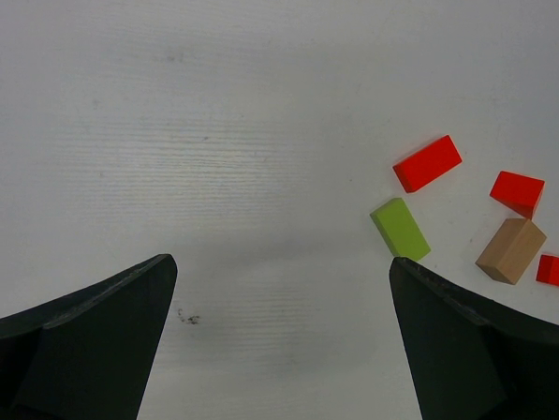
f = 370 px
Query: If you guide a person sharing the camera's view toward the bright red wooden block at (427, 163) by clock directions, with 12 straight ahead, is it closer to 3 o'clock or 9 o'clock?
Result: 3 o'clock
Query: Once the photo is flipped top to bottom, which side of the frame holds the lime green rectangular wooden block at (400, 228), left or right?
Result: right
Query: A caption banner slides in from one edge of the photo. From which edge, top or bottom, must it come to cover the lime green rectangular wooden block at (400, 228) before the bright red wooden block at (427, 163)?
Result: bottom
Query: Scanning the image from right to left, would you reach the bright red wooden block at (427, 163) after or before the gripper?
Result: before
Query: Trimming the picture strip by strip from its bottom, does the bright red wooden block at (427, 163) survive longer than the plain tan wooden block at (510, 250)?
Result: yes
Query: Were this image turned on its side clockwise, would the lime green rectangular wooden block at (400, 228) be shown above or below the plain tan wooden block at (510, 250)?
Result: above
